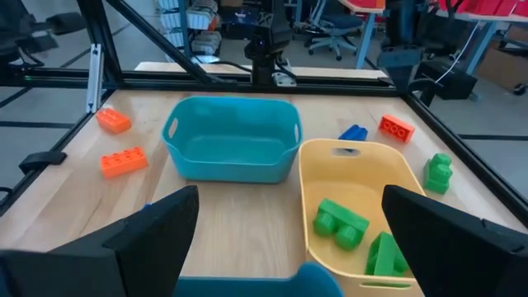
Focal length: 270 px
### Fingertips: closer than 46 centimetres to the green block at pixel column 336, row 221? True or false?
true

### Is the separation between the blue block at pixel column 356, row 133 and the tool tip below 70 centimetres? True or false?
true

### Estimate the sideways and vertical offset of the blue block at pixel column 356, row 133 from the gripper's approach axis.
16.0 centimetres to the right and 9.1 centimetres down

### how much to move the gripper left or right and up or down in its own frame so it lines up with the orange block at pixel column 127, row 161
22.3 centimetres to the left and 10.4 centimetres down

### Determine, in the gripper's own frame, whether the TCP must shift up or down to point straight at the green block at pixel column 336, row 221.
down

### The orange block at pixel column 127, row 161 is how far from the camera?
approximately 40.6 centimetres

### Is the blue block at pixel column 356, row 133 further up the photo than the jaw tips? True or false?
true

